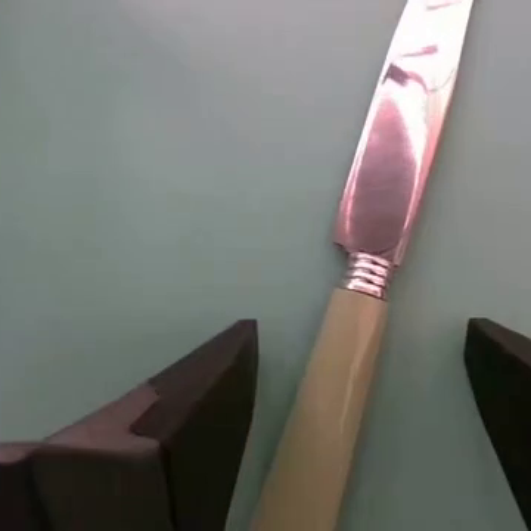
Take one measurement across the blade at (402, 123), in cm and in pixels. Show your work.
Physical size ≈ 1.8 cm
Endpoints: (369, 113), (438, 134)
Apparent size = √((438 - 369)² + (134 - 113)²) = 72 px
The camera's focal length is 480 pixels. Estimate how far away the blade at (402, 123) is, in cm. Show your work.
Depth = focal length × physical size / apparent size = 480 × 1.8 / 72 = 12.0 cm
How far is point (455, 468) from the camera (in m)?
0.10
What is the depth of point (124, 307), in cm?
11.8
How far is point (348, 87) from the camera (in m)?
0.13
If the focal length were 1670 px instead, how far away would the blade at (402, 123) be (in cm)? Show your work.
Depth = focal length × physical size / apparent size = 1670 × 1.8 / 72 = 41.8 cm
